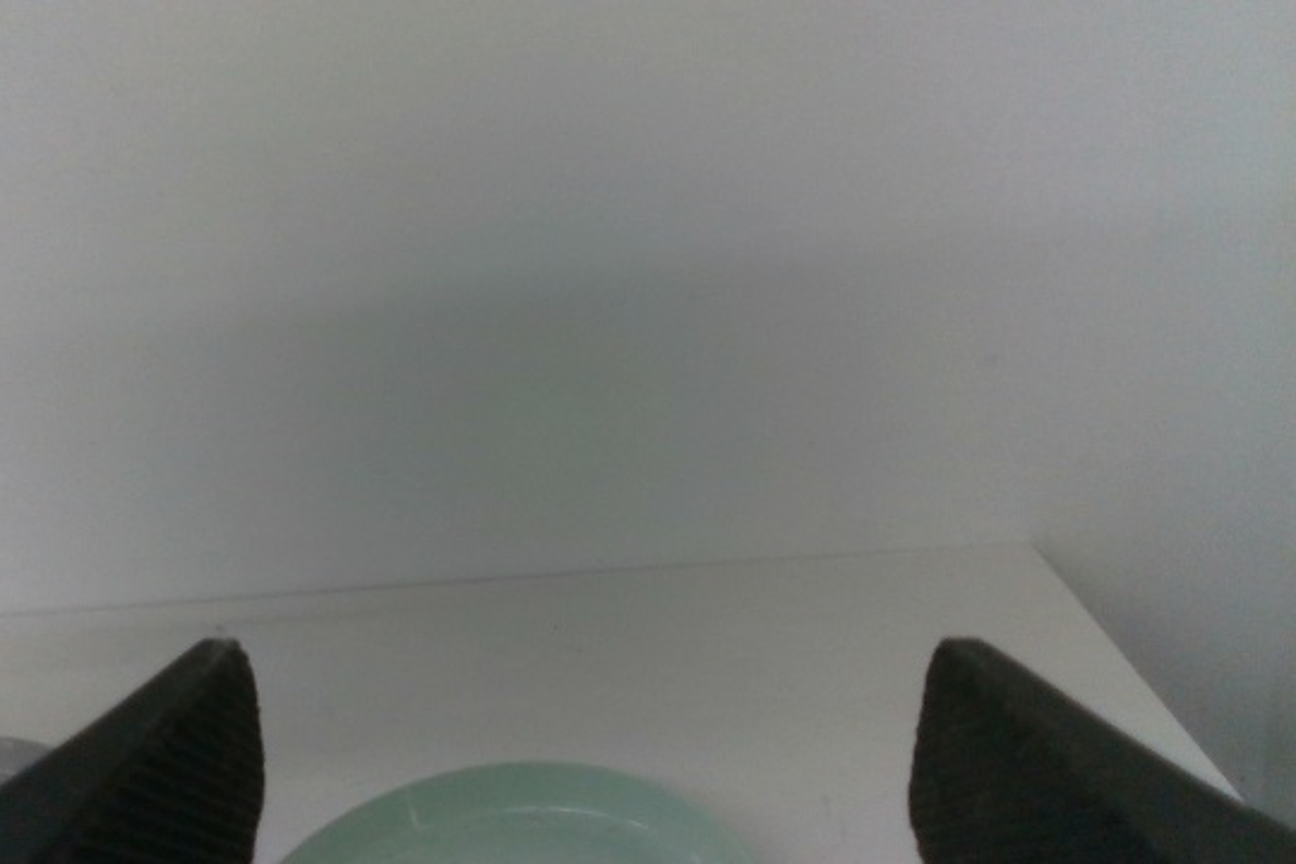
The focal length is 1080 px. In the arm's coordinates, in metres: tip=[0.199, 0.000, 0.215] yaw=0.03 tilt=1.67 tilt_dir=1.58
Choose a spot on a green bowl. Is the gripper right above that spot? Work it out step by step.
Green bowl: at (481, 814)
Spot straight below the gripper: below the picture
Gap right in the picture ~ -0.051 m
Gap up in the picture ~ 0.282 m
Picture right, in the arm's axes = (cos(yaw), sin(yaw)) = (cos(0.03), sin(0.03)) = (1.000, 0.030)
Picture up, in the arm's axes = (-sin(yaw), cos(yaw)) = (-0.030, 1.000)
Move = gap right * picture right + gap up * picture up = -0.051 * (1.000, 0.030) + 0.282 * (-0.030, 1.000) = (-0.059, 0.280) m
Target = tip + move = (0.199, 0.000) + (-0.059, 0.280) = (0.140, 0.280) m
Length of the move = sqrt((-0.059)**2 + 0.280**2) = 0.286 m
Lined up (within 0.02 m)? 0.286 >= 0.02, so no
